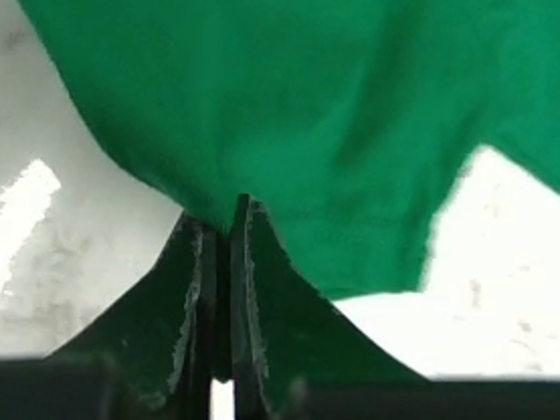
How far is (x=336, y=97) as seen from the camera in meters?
0.219

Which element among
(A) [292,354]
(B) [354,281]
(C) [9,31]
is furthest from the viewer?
(B) [354,281]

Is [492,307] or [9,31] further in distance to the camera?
[492,307]

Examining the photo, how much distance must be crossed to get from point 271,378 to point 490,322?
0.234 metres

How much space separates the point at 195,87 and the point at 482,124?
0.103 meters

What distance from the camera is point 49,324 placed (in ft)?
0.678

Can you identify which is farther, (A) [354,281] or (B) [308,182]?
(A) [354,281]

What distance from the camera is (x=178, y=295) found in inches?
3.85

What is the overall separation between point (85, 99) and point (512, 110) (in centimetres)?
14.4

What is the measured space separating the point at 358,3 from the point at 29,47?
90mm

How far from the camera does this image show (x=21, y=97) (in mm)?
184

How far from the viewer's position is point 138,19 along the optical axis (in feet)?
0.617

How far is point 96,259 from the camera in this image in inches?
8.17

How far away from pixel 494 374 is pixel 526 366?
0.016 meters

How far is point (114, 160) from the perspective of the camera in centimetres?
20.2

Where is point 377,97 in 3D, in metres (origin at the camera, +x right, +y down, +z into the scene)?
(0.028, -0.032, 0.227)

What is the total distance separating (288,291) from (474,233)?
0.611 ft

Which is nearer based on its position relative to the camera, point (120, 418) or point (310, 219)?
point (120, 418)

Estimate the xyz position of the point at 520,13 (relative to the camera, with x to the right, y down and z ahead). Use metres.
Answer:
(0.078, -0.064, 0.256)

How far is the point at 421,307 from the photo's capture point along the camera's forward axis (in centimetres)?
27.3

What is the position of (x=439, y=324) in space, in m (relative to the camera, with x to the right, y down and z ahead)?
(0.054, 0.038, 0.280)

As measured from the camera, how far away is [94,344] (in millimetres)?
84

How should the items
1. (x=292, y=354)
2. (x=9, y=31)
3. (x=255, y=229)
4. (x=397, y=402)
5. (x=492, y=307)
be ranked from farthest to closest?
1. (x=492, y=307)
2. (x=9, y=31)
3. (x=255, y=229)
4. (x=292, y=354)
5. (x=397, y=402)
